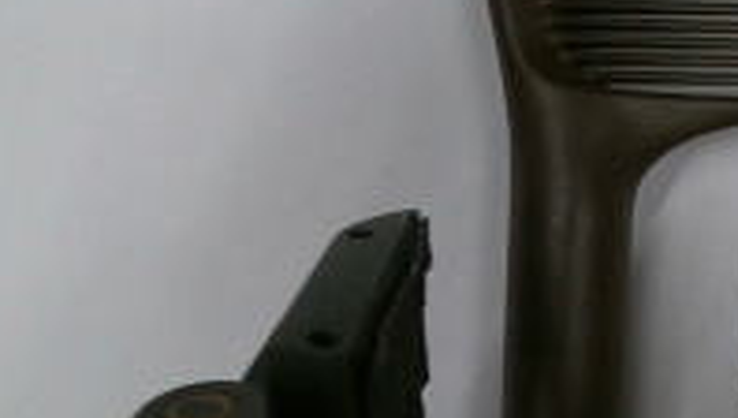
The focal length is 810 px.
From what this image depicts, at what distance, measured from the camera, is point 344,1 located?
14.1 cm

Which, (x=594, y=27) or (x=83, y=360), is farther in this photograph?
(x=83, y=360)

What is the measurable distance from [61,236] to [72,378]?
0.025m

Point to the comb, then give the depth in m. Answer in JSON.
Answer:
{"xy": [568, 390], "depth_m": 0.099}

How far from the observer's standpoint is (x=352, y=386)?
7.4cm

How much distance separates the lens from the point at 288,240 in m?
0.143

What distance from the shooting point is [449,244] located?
13.5cm

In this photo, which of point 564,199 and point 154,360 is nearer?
point 564,199

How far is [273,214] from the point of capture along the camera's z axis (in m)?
0.144

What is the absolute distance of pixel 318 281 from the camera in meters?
0.089

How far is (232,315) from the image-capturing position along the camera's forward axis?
14.6cm

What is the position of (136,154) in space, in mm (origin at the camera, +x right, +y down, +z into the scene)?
(-39, -9, 152)

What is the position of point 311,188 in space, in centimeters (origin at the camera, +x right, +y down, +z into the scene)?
(-0.9, -0.3, 14.2)

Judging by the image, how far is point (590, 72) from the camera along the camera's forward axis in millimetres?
119

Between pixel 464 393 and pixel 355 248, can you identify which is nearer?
pixel 355 248

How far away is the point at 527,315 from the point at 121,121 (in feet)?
0.277

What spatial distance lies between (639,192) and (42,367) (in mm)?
110

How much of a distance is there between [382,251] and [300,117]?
54 millimetres
